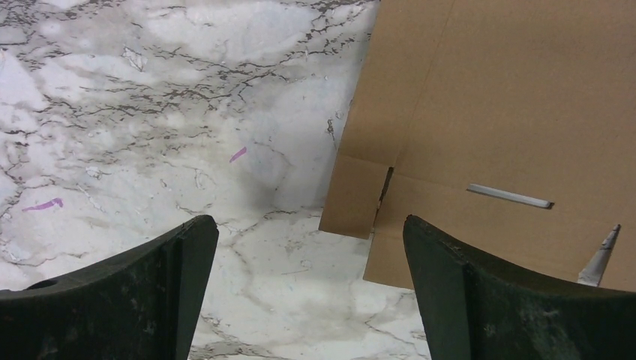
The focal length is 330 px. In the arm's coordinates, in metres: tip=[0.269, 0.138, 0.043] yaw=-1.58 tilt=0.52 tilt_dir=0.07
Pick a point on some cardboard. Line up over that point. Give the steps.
Cardboard: pixel (493, 106)
Spot straight below the gripper: (313, 197)
Error right in the image ~ 0.088 m
Error up in the image ~ 0.048 m
Image right, in the arm's axes = (cos(yaw), sin(yaw)) = (cos(-1.58), sin(-1.58)) = (-0.009, -1.000)
Image up, in the arm's axes = (-sin(yaw), cos(yaw)) = (1.000, -0.009)
Move = error right * image right + error up * image up = 0.088 * (-0.009, -1.000) + 0.048 * (1.000, -0.009) = (0.047, -0.088) m
Goal = tip + move = (0.269, 0.138) + (0.047, -0.088) = (0.316, 0.050) m
Distance to move = sqrt(0.047**2 + (-0.088)**2) = 0.100 m
Lined up before moving (within 0.02 m)? 0.100 >= 0.02, so no
